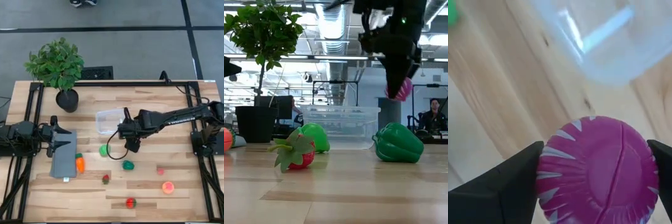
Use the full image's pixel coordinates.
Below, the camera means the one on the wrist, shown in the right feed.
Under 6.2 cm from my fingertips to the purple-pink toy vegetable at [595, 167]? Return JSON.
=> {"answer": true}
